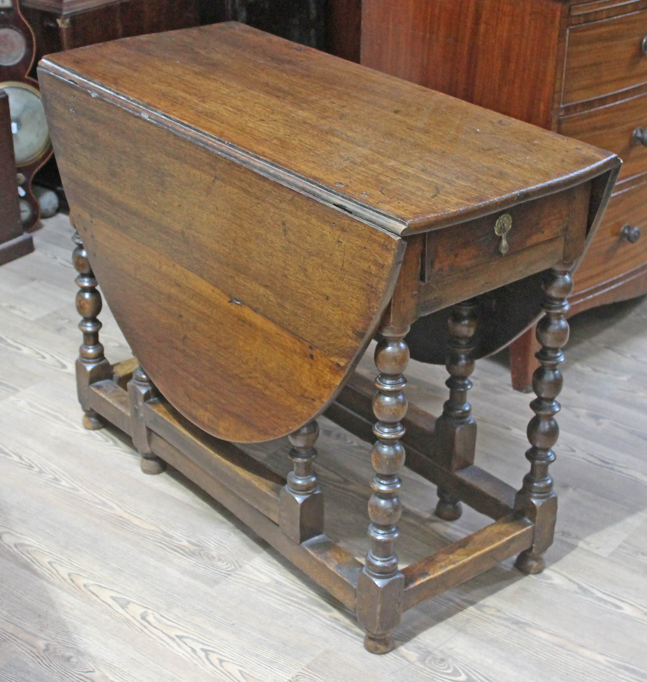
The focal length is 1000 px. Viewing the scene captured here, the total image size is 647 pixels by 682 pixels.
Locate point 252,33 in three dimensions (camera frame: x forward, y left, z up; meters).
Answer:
(2.16, 0.15, 0.66)

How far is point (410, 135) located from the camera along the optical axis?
1662 millimetres

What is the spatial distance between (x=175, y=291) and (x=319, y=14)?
5.70 feet

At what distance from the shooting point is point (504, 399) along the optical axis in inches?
97.0

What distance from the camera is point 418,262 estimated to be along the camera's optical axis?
143 centimetres

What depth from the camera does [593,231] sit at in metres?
1.64

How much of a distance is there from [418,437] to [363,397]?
20 cm

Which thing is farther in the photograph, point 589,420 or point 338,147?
point 589,420

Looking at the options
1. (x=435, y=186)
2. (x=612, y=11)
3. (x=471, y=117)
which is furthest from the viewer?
(x=612, y=11)

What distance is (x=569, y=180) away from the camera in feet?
4.99

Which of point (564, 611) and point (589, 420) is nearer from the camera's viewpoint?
point (564, 611)

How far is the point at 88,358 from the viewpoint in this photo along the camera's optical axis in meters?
2.27

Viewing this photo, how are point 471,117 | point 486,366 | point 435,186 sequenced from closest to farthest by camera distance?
point 435,186, point 471,117, point 486,366

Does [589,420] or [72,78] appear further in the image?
[589,420]

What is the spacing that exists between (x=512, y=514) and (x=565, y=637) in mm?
235

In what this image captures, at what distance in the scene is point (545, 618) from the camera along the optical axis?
180cm

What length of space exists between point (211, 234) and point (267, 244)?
15 cm

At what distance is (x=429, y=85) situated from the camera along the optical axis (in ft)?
7.83

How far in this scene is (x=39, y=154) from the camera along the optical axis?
127 inches

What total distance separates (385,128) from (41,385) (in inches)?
47.8

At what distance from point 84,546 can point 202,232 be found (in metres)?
0.69

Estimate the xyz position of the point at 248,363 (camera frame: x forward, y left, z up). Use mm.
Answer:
(1710, 128, -38)

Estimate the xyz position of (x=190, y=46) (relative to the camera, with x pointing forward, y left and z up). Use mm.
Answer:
(2051, 272, 602)
